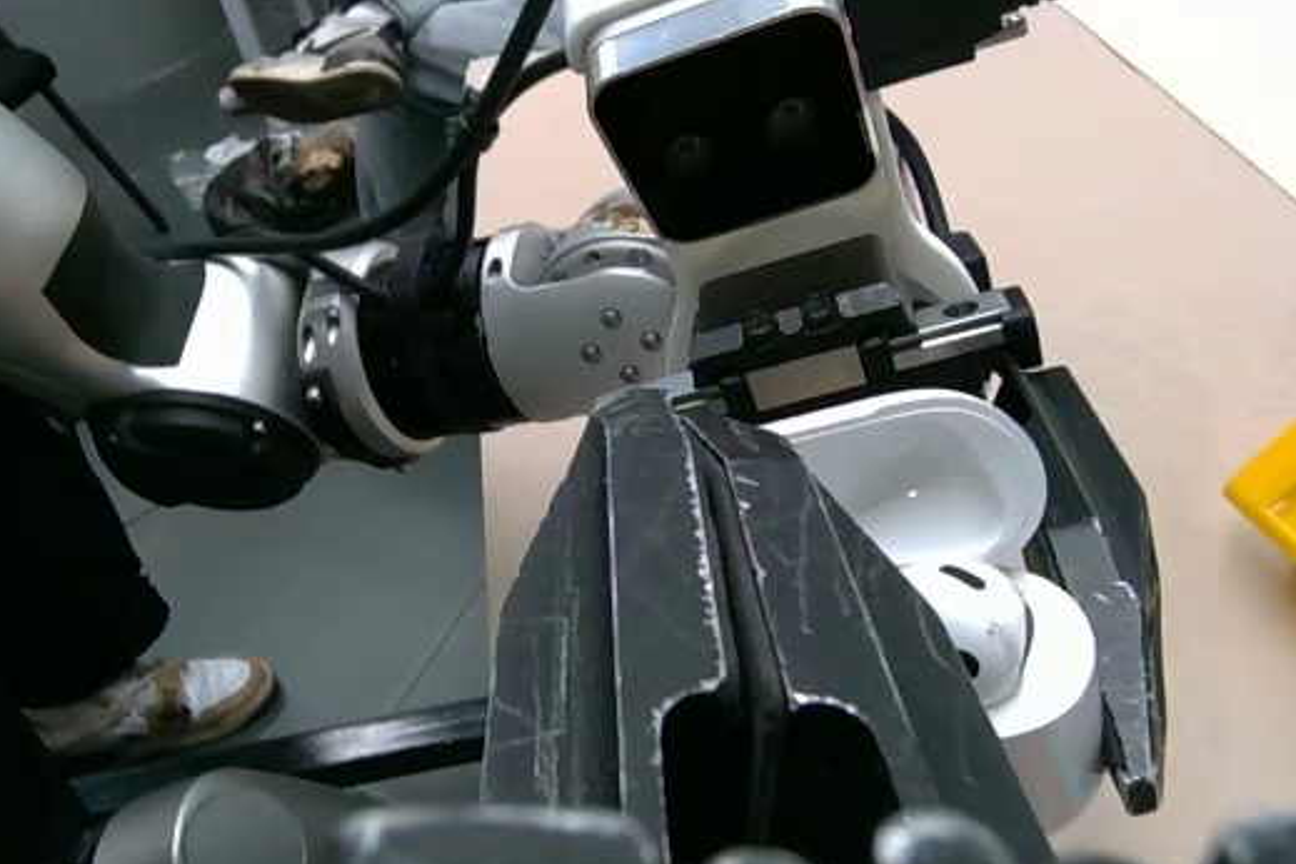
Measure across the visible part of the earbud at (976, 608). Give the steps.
Actual size ≈ 1.4 cm
Edges: (949, 562), (1018, 678)
Size in pixels = √((1018 − 949)² + (678 − 562)²) = 135 px
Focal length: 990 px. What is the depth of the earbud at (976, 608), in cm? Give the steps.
Depth = focal length × actual size / size in pixels = 990 × 1.4 / 135 = 10.3 cm
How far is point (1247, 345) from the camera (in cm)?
37.8
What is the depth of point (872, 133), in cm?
15.5
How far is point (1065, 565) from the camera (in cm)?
13.7
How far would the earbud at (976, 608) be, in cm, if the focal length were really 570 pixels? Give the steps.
Depth = focal length × actual size / size in pixels = 570 × 1.4 / 135 = 5.9 cm
